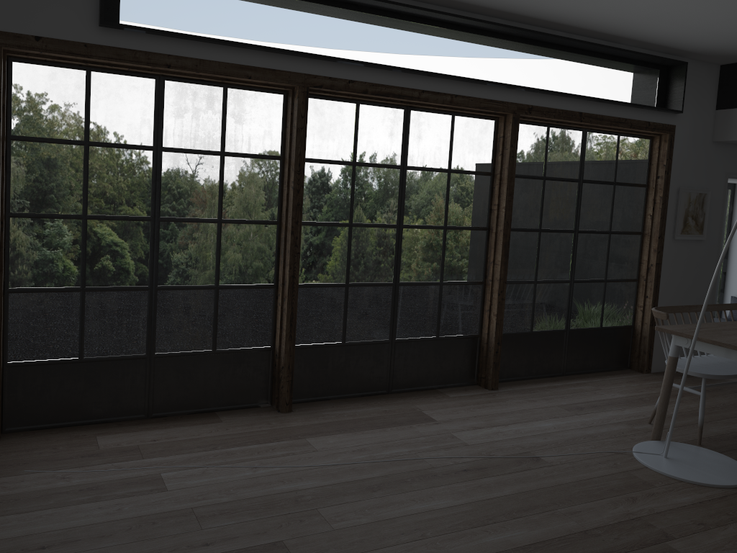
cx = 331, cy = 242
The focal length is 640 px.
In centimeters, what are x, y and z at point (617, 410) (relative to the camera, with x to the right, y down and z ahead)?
(212, 125, 471)

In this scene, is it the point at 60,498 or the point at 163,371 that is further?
the point at 163,371

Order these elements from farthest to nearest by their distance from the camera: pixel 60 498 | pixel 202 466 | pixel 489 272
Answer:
pixel 489 272 > pixel 202 466 > pixel 60 498

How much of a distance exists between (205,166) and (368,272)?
141 cm

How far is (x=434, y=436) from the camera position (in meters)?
4.01

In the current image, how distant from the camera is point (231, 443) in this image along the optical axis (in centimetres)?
373

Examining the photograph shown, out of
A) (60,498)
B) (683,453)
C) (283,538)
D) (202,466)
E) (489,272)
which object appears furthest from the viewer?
(489,272)

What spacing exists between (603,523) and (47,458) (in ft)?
9.35

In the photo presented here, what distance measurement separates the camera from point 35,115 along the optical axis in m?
3.60

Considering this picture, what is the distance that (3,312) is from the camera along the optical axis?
363cm

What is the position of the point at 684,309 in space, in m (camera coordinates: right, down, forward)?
(2.58, 0.49, 4.65)

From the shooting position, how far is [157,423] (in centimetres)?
397

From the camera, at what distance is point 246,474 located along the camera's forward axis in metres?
3.34

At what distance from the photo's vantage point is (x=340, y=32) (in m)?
4.33

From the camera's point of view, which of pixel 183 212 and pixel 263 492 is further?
pixel 183 212

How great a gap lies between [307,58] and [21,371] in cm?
257

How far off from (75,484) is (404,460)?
5.72 feet

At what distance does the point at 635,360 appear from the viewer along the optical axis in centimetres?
588

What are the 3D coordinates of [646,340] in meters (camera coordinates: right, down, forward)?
(2.87, 0.90, 5.79)

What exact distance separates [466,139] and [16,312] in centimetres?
332

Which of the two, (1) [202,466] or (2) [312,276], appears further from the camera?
(2) [312,276]

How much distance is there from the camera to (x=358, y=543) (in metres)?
2.74

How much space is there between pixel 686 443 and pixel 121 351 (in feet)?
12.0
